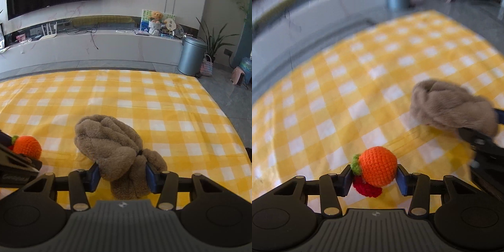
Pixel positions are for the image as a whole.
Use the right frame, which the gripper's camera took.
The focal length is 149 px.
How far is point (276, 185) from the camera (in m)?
0.192
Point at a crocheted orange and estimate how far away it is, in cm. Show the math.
Position in the image: (378, 168)
Edges: (375, 146), (383, 186)
Size in the image = √((383 − 375)² + (186 − 146)²) = 41 px
Real size ≈ 3.5 cm
Depth = focal length × real size ÷ size in the image = 149 × 3.5 ÷ 41 = 12.7 cm
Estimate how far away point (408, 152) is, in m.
0.186
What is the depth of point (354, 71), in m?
0.243
